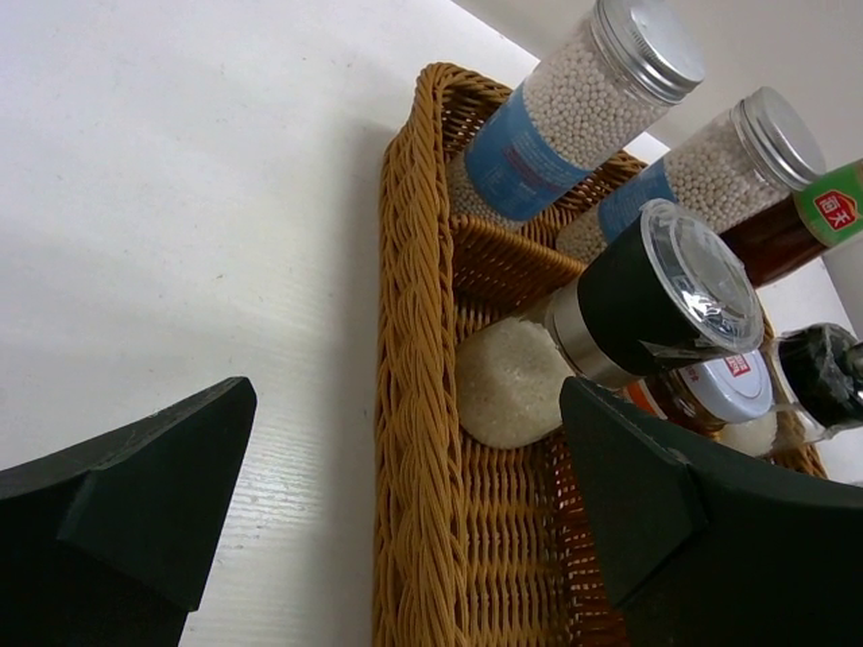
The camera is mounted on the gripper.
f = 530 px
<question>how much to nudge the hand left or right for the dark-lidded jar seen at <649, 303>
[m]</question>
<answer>0.080 meters to the right</answer>
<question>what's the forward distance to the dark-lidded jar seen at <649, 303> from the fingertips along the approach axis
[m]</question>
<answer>0.035 meters</answer>
